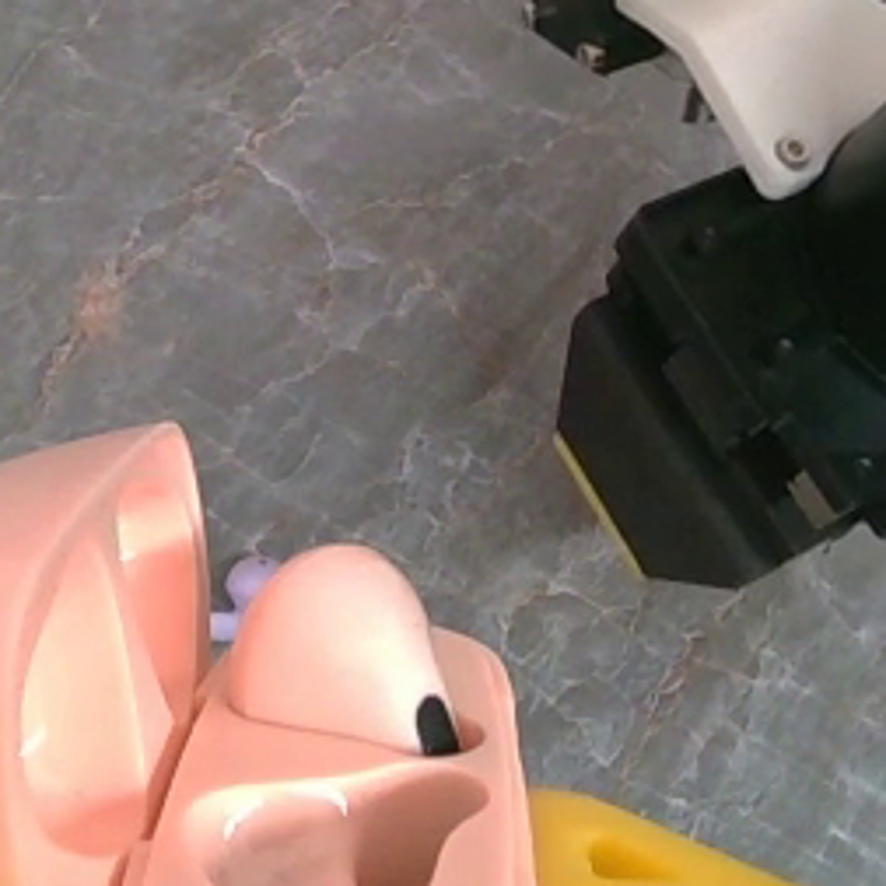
### The seated earbud seen at (337, 639): how wide (millimetres)?
~12 mm

### Work out how far the seated earbud seen at (337, 639) is from the pink charging case seen at (47, 779). Give it in millimetres.
~21 mm

